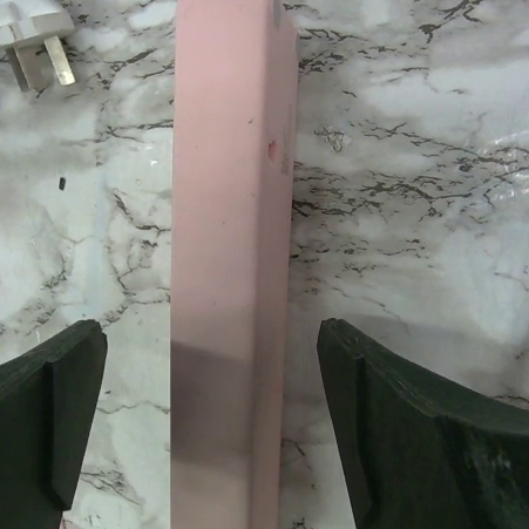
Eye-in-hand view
Is the robot's tool lined up with the pink socket strip near (236,48), allowing 33 millimetres of error?
No.
